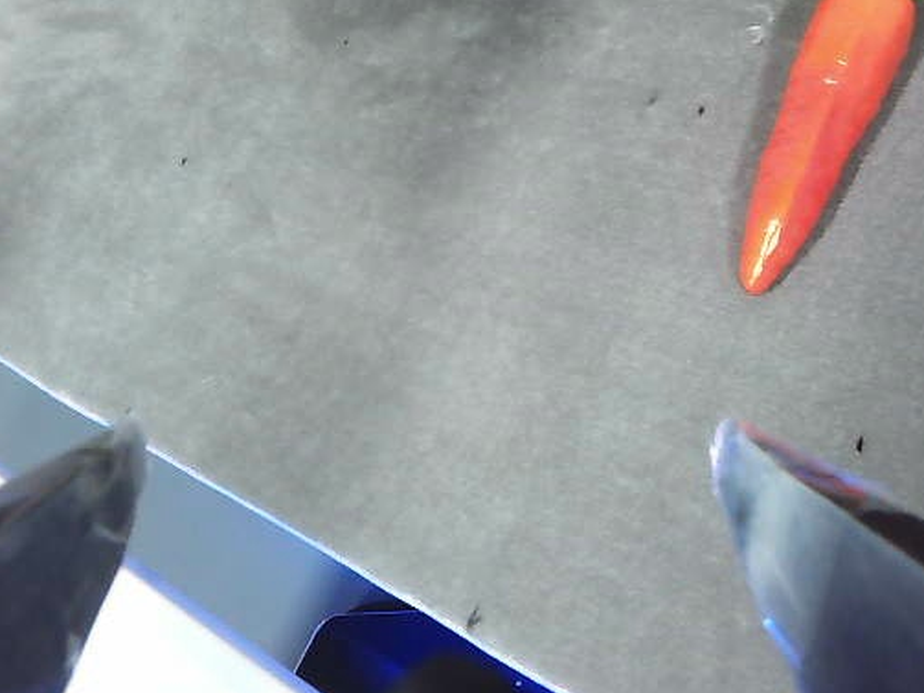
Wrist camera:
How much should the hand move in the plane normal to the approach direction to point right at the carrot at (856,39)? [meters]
Right 0.169 meters and up 0.043 meters.
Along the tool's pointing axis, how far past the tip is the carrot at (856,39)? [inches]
9.1 inches.
